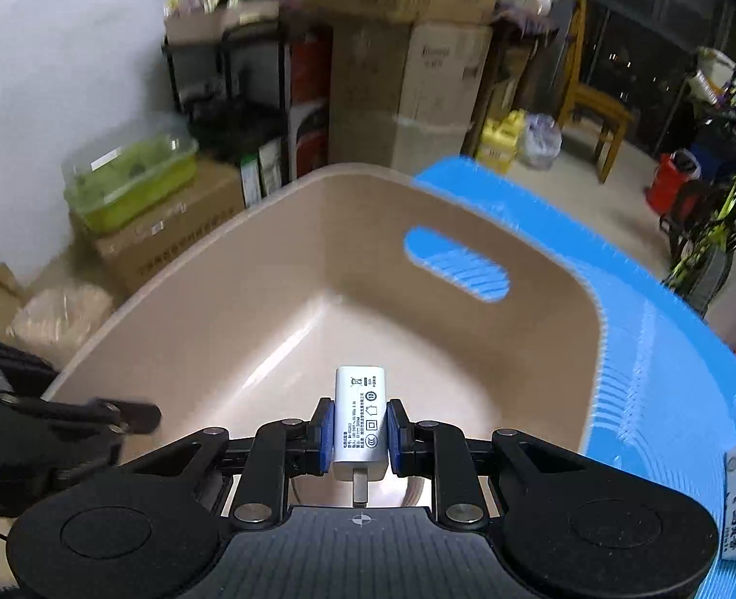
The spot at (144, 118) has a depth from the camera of 69.7 cm.
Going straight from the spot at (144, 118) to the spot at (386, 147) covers 63.1 cm.
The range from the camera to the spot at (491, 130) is 119.6 cm.
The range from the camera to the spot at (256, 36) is 63.1 cm.
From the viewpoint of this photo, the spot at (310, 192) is 22.5 cm away.
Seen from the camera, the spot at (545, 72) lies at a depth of 147.5 cm.
